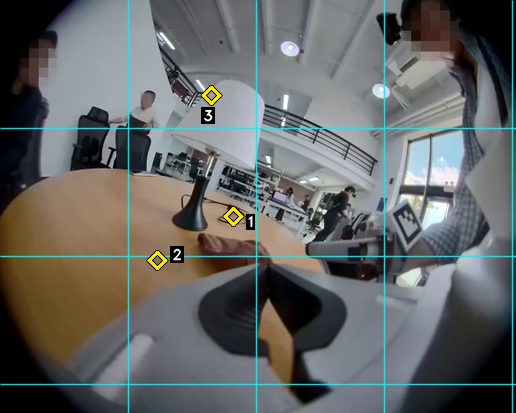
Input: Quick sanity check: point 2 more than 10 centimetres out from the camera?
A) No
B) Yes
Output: B
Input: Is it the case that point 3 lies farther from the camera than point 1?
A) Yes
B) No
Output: B
